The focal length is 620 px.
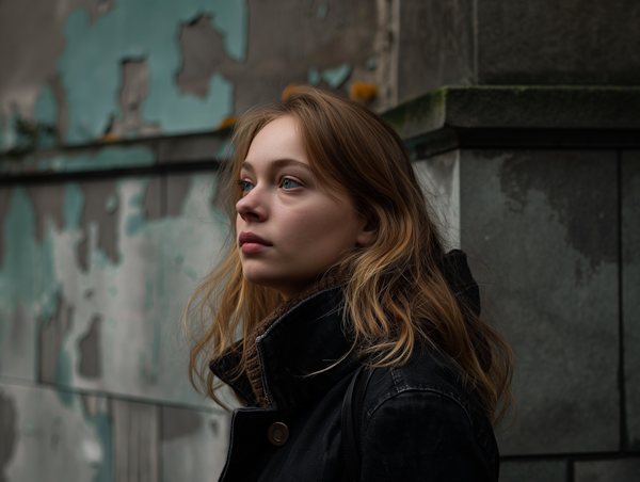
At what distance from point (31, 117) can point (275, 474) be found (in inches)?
138

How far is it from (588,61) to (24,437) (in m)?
3.94

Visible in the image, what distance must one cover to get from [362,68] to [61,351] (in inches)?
99.0

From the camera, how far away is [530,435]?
2.27 m

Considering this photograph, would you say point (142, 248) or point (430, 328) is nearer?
point (430, 328)

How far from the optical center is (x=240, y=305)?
6.83ft

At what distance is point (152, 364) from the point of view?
3479 mm

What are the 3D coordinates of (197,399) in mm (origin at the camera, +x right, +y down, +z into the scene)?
(-650, 843, 3293)

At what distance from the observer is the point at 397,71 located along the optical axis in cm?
292

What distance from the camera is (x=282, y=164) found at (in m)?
1.62

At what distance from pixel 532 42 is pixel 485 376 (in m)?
1.40

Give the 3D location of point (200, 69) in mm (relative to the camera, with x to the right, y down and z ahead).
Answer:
(-679, -969, 3504)

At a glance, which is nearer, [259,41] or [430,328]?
[430,328]

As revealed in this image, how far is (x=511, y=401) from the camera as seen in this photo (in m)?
2.29

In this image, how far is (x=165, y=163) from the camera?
3398 mm

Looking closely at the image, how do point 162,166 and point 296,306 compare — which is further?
point 162,166

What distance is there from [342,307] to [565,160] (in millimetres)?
1227

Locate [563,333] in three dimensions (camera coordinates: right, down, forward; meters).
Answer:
(0.90, 0.34, 2.29)

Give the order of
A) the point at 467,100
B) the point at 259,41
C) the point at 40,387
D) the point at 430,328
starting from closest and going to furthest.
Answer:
the point at 430,328 → the point at 467,100 → the point at 259,41 → the point at 40,387

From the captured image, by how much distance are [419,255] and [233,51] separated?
2.19 meters

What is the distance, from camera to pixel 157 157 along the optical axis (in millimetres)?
3414

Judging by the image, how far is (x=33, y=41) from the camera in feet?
13.6

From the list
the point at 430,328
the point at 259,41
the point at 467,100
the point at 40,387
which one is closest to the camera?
the point at 430,328
